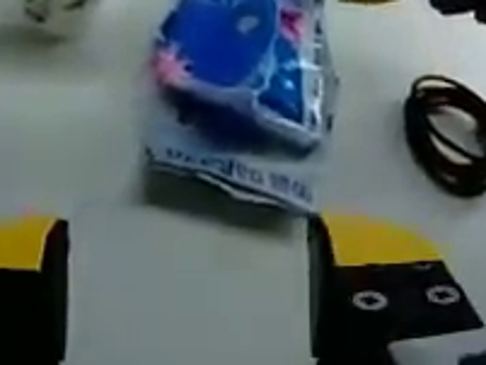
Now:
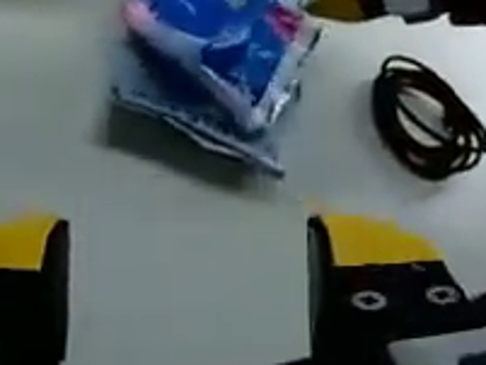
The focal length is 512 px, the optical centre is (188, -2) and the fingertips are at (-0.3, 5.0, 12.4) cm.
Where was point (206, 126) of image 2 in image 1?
[239, 177]
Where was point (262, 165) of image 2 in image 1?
[296, 209]
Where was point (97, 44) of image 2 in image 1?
[127, 104]
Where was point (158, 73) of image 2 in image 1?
[188, 126]
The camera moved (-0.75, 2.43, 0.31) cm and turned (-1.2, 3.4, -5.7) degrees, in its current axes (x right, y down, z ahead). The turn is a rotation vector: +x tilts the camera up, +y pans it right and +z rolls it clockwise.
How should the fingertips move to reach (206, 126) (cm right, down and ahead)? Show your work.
Match in image 1: (239, 177)
Lens distortion: too large to triangulate
Estimated depth ≈ 26.0 cm
Right of the camera = (x - centre x) · depth / focal length = (206 - 188) · 26.0 / 512 = 0.9 cm
Down from the camera = (y - centre y) · depth / focal length = (126 - (-2)) · 26.0 / 512 = 6.5 cm
Offset = (right, down, depth) - fingertips = (0.9, 6.5, 26.0) - (-0.3, 5.0, 12.4) = (1.2, 1.5, 13.6) cm
Between the fingers? no
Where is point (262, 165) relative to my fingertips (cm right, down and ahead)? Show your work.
Match in image 1: (296, 209)
Lens distortion: too large to triangulate
Estimated depth ≈ 26.0 cm
Right of the camera ≈ 3.9 cm
Down from the camera ≈ 8.9 cm
Offset = (right, down, depth) - fingertips = (3.9, 8.9, 26.0) - (-0.3, 5.0, 12.4) = (4.2, 3.9, 13.6) cm
Between the fingers? no
